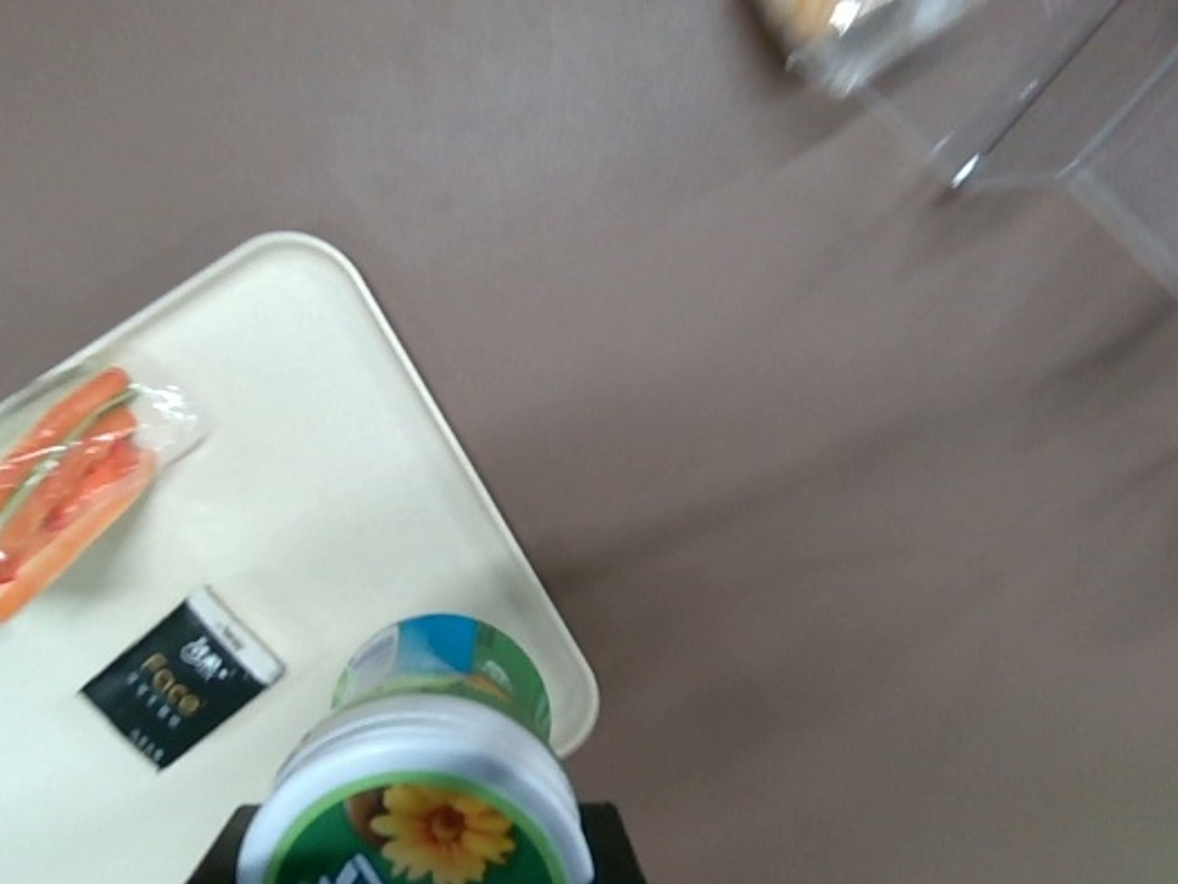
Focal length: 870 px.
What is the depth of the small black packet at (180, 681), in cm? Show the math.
Physical size: about 7.4 cm
Edges: (121, 732), (245, 628)
Apparent size = sqrt((245 - 121)^2 + (732 - 628)^2) = 162 px
Distance = focal length * physical size / apparent size = 870 * 7.4 / 162 = 39.7 cm
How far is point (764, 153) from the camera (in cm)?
34.2
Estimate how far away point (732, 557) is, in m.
0.389
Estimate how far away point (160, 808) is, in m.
0.439
